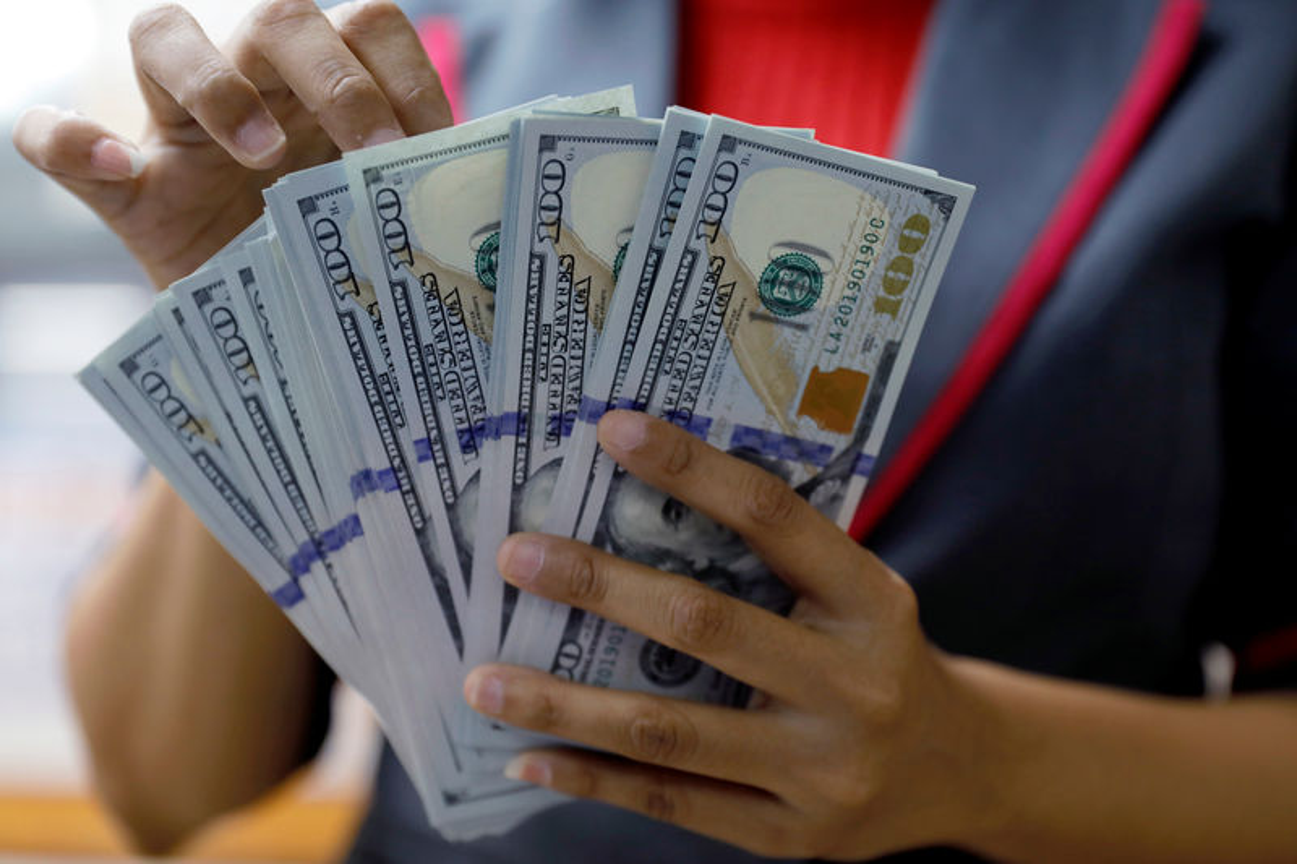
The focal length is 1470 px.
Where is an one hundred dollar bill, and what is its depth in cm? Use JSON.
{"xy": [383, 490], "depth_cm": 32.9}
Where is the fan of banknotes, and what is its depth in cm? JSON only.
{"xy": [509, 373], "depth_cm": 32.0}
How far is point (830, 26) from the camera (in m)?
0.47
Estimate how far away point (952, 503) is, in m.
0.42
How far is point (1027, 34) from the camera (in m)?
0.44
